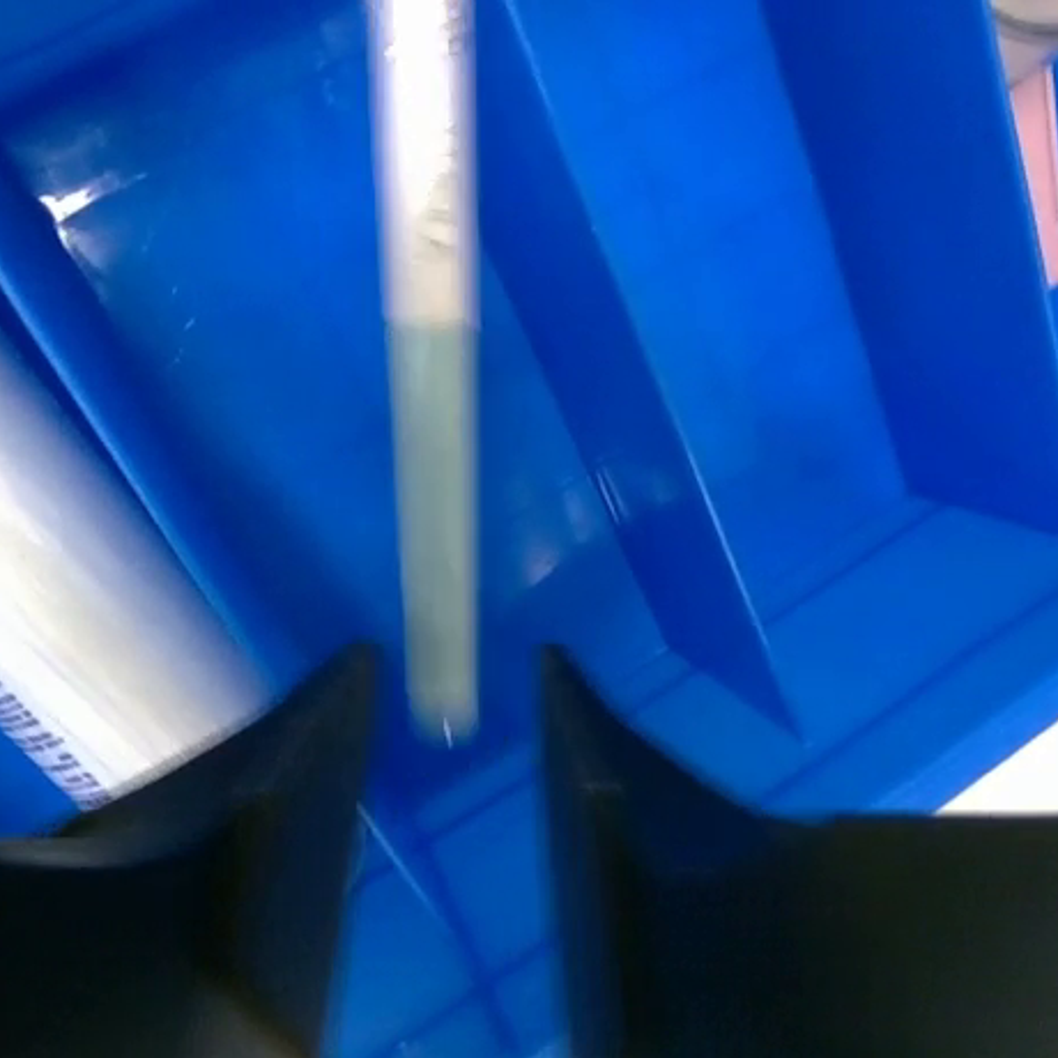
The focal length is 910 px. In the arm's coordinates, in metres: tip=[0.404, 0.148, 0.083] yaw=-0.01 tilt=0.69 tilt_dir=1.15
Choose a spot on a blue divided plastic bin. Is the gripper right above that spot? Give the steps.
Blue divided plastic bin: pixel (847, 495)
Spot straight below the gripper: (375, 563)
Error right in the image ≈ 0.130 m
Error up in the image ≈ 0.008 m
Image right, in the arm's axes = (cos(yaw), sin(yaw)) = (cos(-0.01), sin(-0.01)) = (1.000, -0.010)
Image up, in the arm's axes = (-sin(yaw), cos(yaw)) = (0.010, 1.000)
Move = error right × image right + error up × image up = 0.130 × (1.000, -0.010) + 0.008 × (0.010, 1.000) = (0.130, 0.007) m
Goal = tip + move = (0.404, 0.148) + (0.130, 0.007) = (0.534, 0.155) m
Distance to move = √(0.130² + 0.007²) = 0.130 m
Lined up (within 0.02 m)? 0.130 ≥ 0.02, so no
